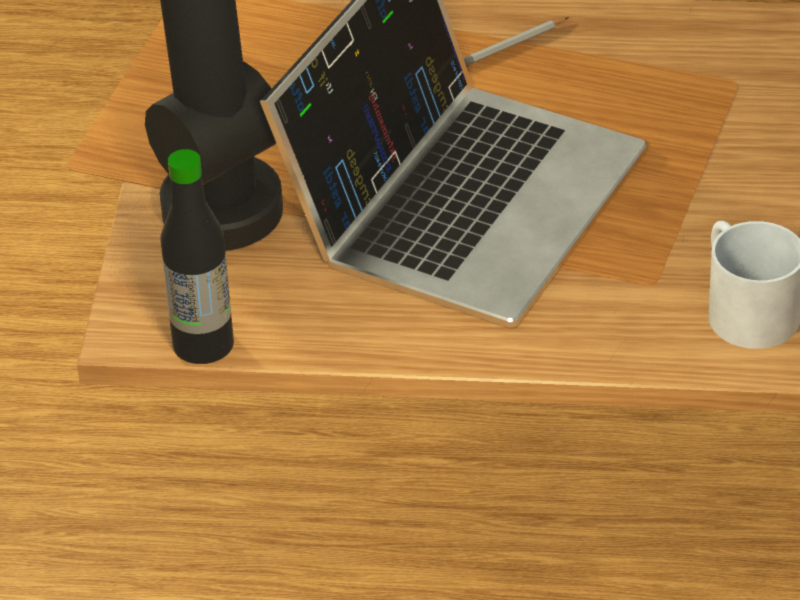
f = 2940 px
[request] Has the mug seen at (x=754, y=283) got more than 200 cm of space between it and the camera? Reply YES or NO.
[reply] YES.
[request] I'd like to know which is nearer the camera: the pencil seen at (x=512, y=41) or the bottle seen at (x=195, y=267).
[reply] The bottle is closest.
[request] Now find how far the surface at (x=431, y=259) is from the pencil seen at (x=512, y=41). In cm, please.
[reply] Somewhere around 37 cm.
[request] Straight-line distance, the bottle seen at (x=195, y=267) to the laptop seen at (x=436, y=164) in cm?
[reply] Just about 38 cm.
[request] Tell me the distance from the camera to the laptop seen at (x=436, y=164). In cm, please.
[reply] Looks like 303 cm.
